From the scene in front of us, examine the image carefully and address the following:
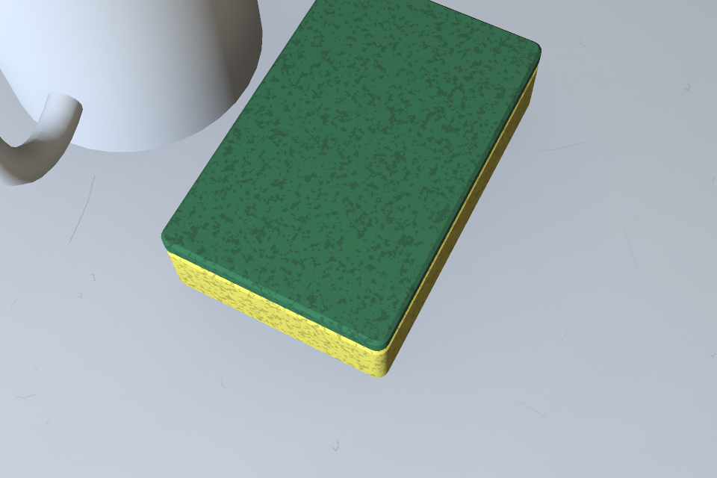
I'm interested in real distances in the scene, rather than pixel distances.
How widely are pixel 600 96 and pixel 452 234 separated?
0.239 ft

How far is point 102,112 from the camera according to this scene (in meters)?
0.285

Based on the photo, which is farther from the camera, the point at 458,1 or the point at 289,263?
the point at 458,1

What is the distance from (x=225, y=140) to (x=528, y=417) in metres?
0.109

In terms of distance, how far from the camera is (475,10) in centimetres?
32.4

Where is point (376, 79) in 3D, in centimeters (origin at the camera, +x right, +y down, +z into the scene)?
(0.5, -4.4, 28.0)

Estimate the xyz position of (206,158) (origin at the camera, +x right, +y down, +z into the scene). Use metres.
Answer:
(-0.045, -0.024, 0.303)

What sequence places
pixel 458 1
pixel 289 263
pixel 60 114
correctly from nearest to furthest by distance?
1. pixel 289 263
2. pixel 60 114
3. pixel 458 1

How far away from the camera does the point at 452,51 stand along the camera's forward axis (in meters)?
0.283

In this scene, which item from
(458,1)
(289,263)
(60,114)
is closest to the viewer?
(289,263)

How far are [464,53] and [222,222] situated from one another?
0.270 ft

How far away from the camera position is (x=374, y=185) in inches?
10.46

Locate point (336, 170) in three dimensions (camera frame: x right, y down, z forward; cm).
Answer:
(-0.6, -1.8, 26.8)

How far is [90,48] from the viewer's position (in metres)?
0.258

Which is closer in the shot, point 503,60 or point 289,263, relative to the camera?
point 289,263

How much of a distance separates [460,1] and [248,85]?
73mm

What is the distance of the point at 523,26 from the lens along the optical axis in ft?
1.053

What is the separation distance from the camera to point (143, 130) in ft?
0.969

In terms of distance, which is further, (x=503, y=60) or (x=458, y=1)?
(x=458, y=1)

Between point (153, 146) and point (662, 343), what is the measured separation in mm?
156

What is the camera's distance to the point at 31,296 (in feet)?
0.936

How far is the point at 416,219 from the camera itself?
0.857 feet
